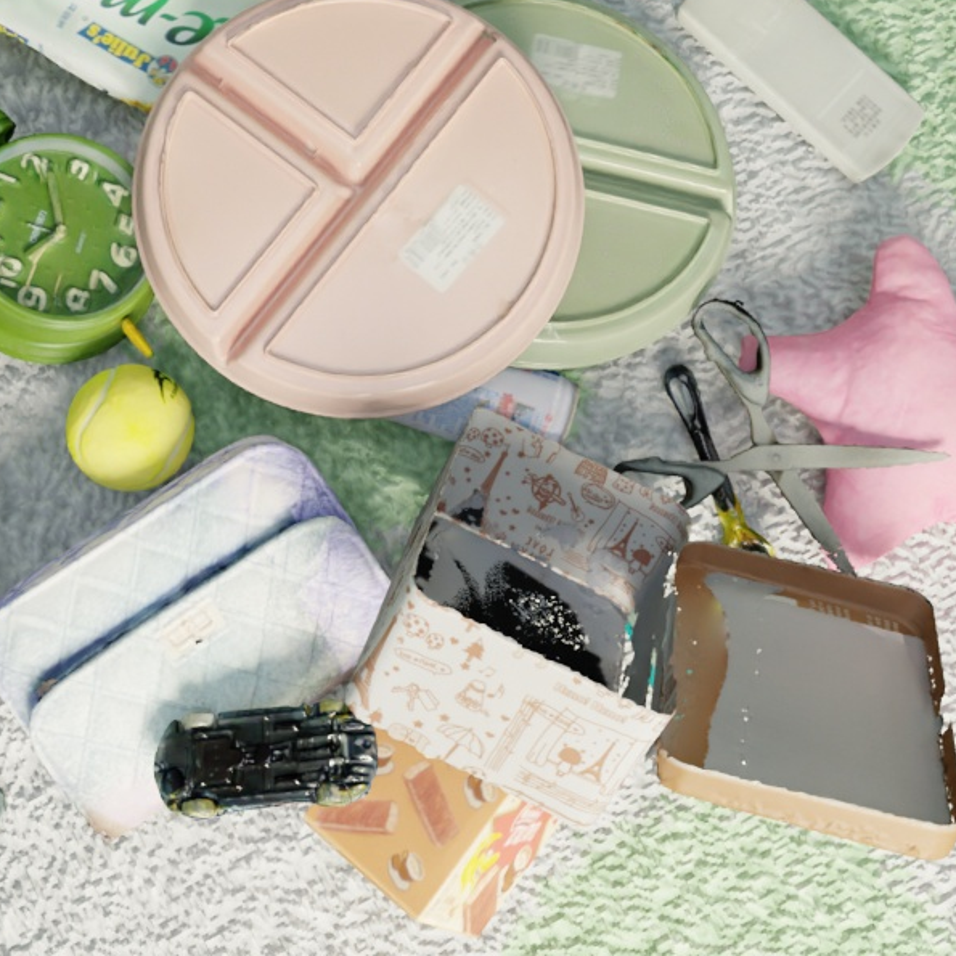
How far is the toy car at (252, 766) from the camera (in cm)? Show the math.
Opposite edges: (155, 769), (377, 748)
Physical size across the line of sight ≈ 10.5 cm
Size in the image = √((377 - 155)² + (769 - 748)²) = 223 px
Focal length ≈ 1470 px
Depth = focal length · physical size / size in the image = 1470 · 10.5 / 223 = 69.2 cm
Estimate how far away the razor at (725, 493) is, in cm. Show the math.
Opposite edges: (667, 366), (751, 552)
Physical size across the line of sight ≈ 11.1 cm
Size in the image = √((751 - 667)² + (552 - 366)²) = 204 px
Depth = focal length · physical size / size in the image = 1470 · 11.1 / 204 = 80.0 cm
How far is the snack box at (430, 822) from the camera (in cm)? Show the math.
Opposite edges: (306, 808), (481, 934)
Physical size across the line of sight ≈ 10.5 cm
Size in the image = √((481 - 306)² + (934 - 808)²) = 216 px
Depth = focal length · physical size / size in the image = 1470 · 10.5 / 216 = 71.5 cm
